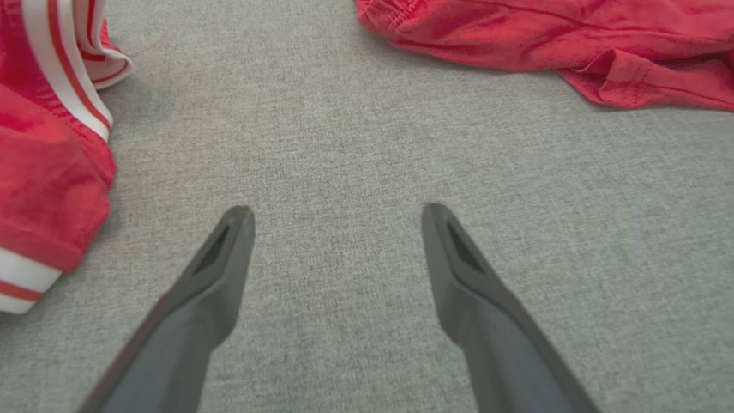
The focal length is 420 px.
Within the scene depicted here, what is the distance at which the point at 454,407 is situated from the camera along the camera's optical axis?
129mm

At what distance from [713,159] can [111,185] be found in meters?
0.25

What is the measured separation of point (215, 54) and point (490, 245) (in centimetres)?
16.0

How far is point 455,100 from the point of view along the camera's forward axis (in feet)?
0.64

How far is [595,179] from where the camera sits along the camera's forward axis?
176 millimetres

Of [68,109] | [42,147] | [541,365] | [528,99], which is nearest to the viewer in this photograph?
[541,365]

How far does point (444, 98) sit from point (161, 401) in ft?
0.55

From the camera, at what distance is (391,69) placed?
20.4cm

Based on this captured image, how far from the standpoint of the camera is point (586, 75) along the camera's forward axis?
0.21 m

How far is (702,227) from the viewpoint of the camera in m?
0.17

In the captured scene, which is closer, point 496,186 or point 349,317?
point 349,317

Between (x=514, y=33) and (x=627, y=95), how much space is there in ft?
0.19

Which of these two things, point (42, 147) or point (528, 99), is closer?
point (42, 147)

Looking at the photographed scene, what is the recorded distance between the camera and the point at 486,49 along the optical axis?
7.77 inches

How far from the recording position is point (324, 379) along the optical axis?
0.13m

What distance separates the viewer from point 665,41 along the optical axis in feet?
0.63

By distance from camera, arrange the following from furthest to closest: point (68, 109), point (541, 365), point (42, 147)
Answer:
point (68, 109), point (42, 147), point (541, 365)

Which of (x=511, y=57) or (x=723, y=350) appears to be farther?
(x=511, y=57)

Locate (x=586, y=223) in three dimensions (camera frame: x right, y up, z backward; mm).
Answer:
(81, -6, -165)

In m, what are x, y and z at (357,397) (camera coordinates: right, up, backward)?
(-0.003, -0.057, -0.128)

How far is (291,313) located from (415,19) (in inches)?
5.34

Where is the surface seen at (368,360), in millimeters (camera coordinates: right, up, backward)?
(0, -47, -133)
